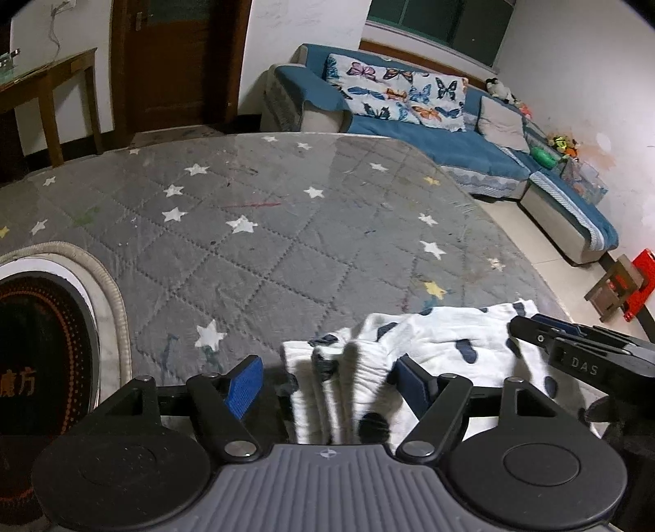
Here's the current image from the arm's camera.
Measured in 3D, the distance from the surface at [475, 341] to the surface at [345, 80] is 74.3 in.
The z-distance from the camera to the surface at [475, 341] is 7.9 in.
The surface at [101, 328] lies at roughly 7.2 in from the camera.
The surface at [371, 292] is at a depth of 10.0 in.
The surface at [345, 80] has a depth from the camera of 61.2 in.
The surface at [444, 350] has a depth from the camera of 7.2 in.
